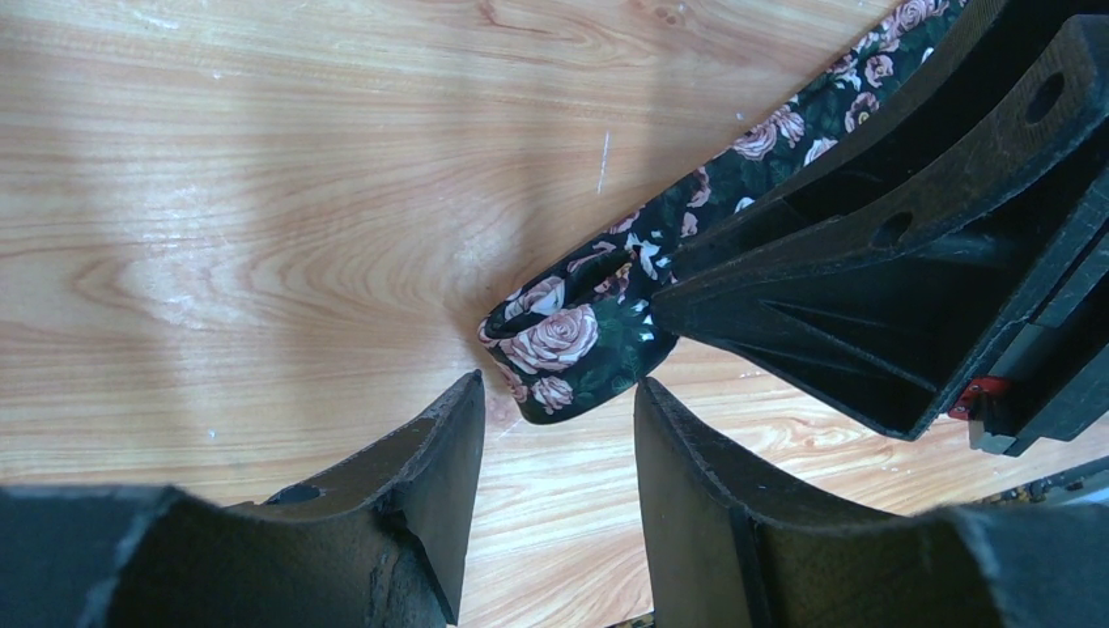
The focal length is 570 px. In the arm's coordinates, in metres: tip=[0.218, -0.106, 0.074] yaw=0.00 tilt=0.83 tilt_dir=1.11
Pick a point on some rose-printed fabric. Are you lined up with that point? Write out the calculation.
Rose-printed fabric: pixel (572, 336)
Where the gripper would land if lowered straight down: (501, 351)
Gap right in the image ≈ 0.017 m
Gap up in the image ≈ 0.007 m
Image right, in the arm's axes = (cos(yaw), sin(yaw)) = (cos(0.00), sin(0.00)) = (1.000, 0.000)
Image up, in the arm's axes = (-sin(yaw), cos(yaw)) = (0.000, 1.000)
Move = gap right * image right + gap up * image up = 0.017 * (1.000, 0.000) + 0.007 * (0.000, 1.000) = (0.017, 0.007) m
New position = tip + move = (0.218, -0.106) + (0.017, 0.007) = (0.235, -0.099) m
Distance to move = sqrt(0.017^2 + 0.007^2) = 0.018 m
Lined up (within 0.02 m)? 0.018 < 0.02, so yes
